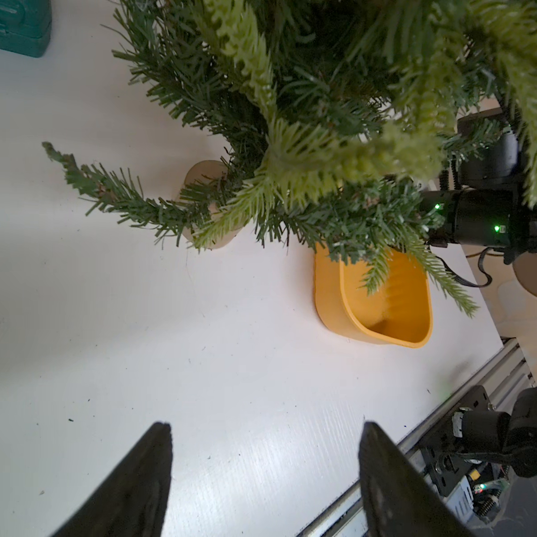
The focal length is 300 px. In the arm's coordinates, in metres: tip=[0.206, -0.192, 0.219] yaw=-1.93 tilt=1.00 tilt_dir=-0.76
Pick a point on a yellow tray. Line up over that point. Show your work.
Yellow tray: pixel (391, 316)
Going straight down, the gripper lands at: (141, 420)
Error right in the picture ≈ 0.327 m
Error up in the picture ≈ 0.127 m
Picture right, in the arm's axes = (cos(yaw), sin(yaw)) = (cos(-1.93), sin(-1.93)) = (-0.352, -0.936)
Picture up, in the arm's axes = (-sin(yaw), cos(yaw)) = (0.936, -0.352)
Move = error right × picture right + error up × picture up = 0.327 × (-0.352, -0.936) + 0.127 × (0.936, -0.352) = (0.004, -0.351) m
New position = tip + move = (0.206, -0.192) + (0.004, -0.351) = (0.210, -0.543) m
Length of the move = √(0.004² + (-0.351)²) = 0.351 m
Lined up before moving (within 0.02 m)? 0.351 ≥ 0.02, so no
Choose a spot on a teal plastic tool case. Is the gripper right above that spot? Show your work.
Teal plastic tool case: pixel (9, 25)
Going straight down, the gripper lands at: (141, 420)
Error right in the picture ≈ -0.166 m
Error up in the picture ≈ 0.298 m
Picture right, in the arm's axes = (cos(yaw), sin(yaw)) = (cos(-1.93), sin(-1.93)) = (-0.352, -0.936)
Picture up, in the arm's axes = (-sin(yaw), cos(yaw)) = (0.936, -0.352)
Move = error right × picture right + error up × picture up = -0.166 × (-0.352, -0.936) + 0.298 × (0.936, -0.352) = (0.337, 0.050) m
New position = tip + move = (0.206, -0.192) + (0.337, 0.050) = (0.543, -0.142) m
Length of the move = √(0.337² + 0.050²) = 0.341 m
Lined up (within 0.02 m)? 0.341 ≥ 0.02, so no
